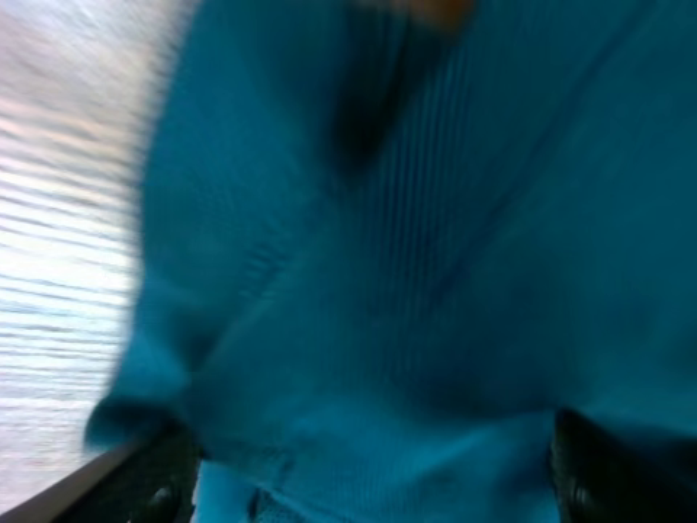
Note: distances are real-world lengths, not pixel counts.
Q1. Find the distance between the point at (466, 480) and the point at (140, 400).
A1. About 88 millimetres.

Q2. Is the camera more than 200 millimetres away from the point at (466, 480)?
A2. No.

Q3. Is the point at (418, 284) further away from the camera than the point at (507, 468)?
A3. No.

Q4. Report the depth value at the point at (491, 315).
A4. About 102 millimetres.

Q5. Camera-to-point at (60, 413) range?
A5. About 106 millimetres.

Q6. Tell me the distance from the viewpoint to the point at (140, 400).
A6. About 107 millimetres.

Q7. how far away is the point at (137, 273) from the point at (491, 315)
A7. About 73 millimetres.

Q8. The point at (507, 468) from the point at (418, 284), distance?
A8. About 69 millimetres.

